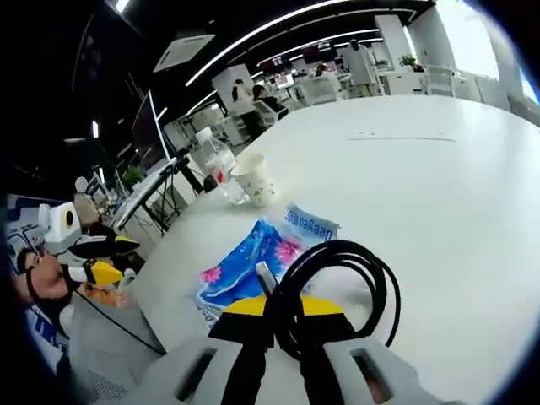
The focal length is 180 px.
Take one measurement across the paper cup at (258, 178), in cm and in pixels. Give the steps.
Actual size ≈ 5.3 cm
Opposite edges: (244, 189), (268, 171)
Apparent size = √((268 − 244)² + (189 − 171)²) = 30 px
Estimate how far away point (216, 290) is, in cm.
18.4
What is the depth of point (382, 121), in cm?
42.7
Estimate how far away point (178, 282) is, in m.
0.28
